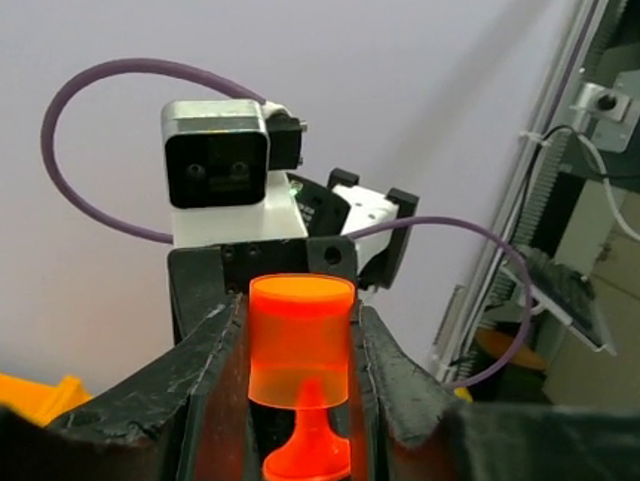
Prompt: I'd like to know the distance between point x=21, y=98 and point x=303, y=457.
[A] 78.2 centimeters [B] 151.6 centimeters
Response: [A]

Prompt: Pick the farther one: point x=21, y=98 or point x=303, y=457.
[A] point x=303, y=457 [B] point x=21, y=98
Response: [B]

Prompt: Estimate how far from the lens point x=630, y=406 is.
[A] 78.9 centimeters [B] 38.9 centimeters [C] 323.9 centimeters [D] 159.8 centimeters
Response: [C]

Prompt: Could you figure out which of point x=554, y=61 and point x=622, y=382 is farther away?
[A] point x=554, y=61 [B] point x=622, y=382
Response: [B]

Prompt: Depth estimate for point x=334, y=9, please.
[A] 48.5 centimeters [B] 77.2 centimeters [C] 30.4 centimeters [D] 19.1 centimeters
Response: [B]

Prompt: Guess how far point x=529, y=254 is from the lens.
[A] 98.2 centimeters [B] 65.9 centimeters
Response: [A]

